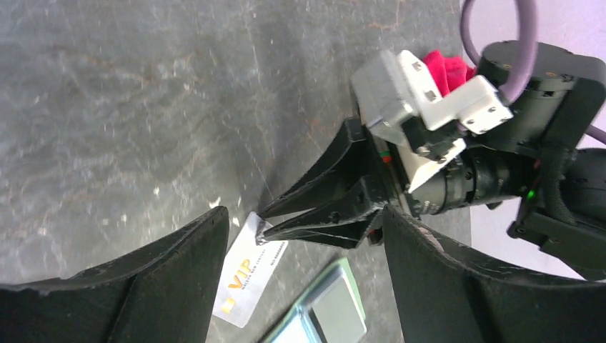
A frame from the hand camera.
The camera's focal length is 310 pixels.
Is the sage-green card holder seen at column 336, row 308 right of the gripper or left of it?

That's right.

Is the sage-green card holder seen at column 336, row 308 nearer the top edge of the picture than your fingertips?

No.

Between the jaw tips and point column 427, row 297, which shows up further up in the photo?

The jaw tips are further up in the photo.

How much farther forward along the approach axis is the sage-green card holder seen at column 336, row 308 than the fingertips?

About 16 mm.

